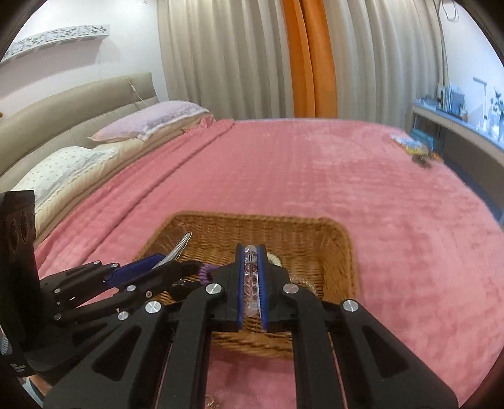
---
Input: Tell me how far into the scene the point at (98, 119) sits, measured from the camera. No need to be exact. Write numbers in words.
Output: Ninety-two centimetres.
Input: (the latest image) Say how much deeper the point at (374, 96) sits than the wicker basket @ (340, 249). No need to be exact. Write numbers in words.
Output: One hundred fourteen centimetres.
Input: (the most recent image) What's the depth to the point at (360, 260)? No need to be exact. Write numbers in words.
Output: Twenty-six centimetres.
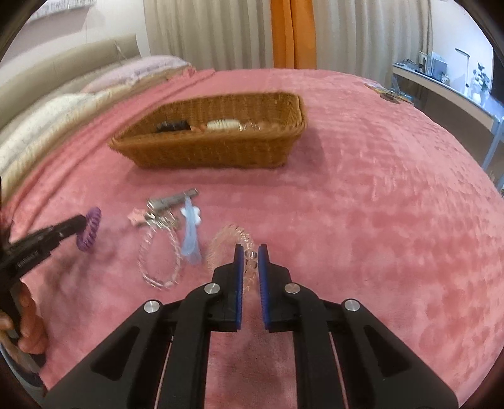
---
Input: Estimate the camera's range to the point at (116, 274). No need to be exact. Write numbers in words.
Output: Fourteen centimetres.
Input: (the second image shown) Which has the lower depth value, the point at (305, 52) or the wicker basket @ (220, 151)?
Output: The wicker basket @ (220, 151).
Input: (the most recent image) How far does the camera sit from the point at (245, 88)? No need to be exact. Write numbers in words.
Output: Sixty-one centimetres.
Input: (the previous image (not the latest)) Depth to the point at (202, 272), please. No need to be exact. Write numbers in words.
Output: Twenty-two centimetres.
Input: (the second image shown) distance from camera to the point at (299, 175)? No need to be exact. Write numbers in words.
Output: Twenty-two centimetres.
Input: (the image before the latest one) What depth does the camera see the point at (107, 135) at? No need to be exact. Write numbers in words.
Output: Seventy-seven centimetres.
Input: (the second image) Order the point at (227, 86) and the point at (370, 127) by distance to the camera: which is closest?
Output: The point at (370, 127).
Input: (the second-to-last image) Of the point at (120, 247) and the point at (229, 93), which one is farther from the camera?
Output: The point at (229, 93).
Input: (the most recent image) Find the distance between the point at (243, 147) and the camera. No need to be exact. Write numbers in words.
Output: Twenty-one centimetres.
